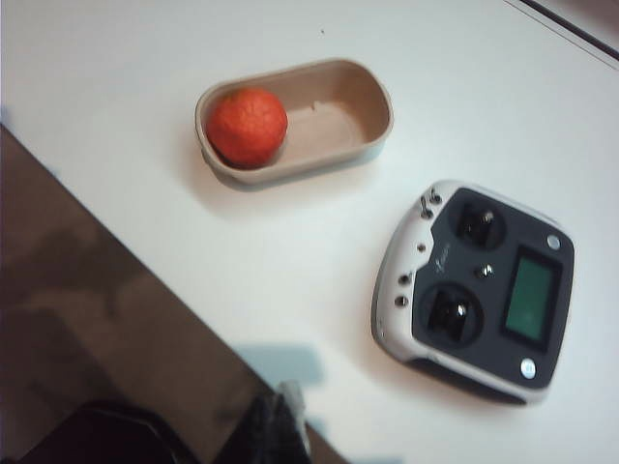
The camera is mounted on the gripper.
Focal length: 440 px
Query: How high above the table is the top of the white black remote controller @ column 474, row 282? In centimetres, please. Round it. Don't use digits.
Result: Six centimetres
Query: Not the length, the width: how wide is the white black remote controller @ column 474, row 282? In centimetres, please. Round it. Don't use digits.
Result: Sixteen centimetres
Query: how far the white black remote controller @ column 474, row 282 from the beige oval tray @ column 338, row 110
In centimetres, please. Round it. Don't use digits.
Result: Twenty-four centimetres
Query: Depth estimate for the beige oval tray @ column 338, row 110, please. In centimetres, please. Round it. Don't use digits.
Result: Forty-nine centimetres
